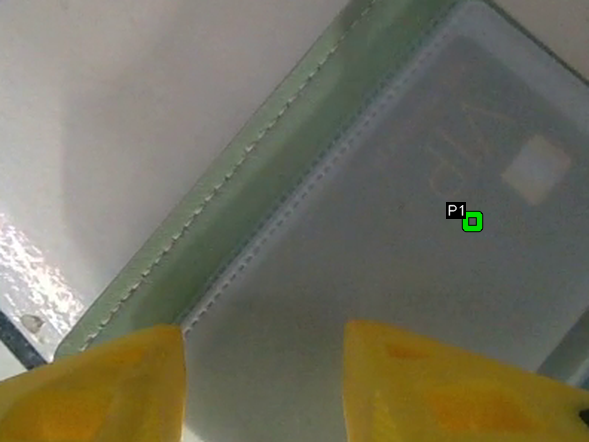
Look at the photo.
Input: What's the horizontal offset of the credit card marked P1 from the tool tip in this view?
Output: Just about 3.7 cm right.
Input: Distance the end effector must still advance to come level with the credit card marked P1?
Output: 1.7 cm ahead.
